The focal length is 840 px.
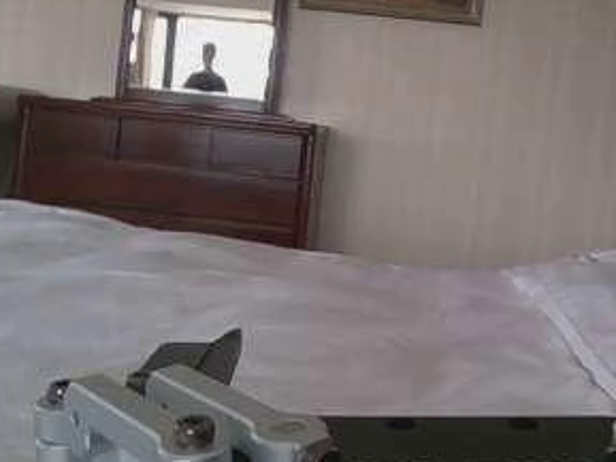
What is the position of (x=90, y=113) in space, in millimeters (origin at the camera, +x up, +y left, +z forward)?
(459, 832, 3297)

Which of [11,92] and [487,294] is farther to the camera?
[11,92]

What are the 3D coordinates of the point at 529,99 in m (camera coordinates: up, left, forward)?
(0.584, -0.979, 3.579)

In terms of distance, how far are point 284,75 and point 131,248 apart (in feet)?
7.690

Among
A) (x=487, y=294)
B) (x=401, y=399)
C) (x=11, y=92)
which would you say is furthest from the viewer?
(x=11, y=92)

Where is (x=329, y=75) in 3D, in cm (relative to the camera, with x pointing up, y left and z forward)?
(69.1, -9.6, 366.6)

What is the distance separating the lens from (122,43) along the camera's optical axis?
12.099 ft

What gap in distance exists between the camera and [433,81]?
3618 mm

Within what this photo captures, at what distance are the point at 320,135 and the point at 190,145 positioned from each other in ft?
1.725

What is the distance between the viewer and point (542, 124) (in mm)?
3585

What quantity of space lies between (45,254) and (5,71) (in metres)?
2.738

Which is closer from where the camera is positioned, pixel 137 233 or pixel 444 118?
pixel 137 233

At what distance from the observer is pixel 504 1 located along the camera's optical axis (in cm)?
354.3

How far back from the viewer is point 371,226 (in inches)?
146.33

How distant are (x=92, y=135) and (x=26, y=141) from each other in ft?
0.852

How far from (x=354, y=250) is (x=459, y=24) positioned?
43.44 inches

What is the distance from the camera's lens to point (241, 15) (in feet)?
11.939

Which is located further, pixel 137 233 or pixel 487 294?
pixel 137 233

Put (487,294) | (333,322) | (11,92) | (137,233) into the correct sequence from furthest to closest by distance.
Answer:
(11,92) → (137,233) → (487,294) → (333,322)

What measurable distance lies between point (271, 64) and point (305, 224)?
2.646 feet

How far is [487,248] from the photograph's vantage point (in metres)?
3.671

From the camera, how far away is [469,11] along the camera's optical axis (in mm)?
3557

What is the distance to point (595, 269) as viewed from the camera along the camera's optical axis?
1.383 metres
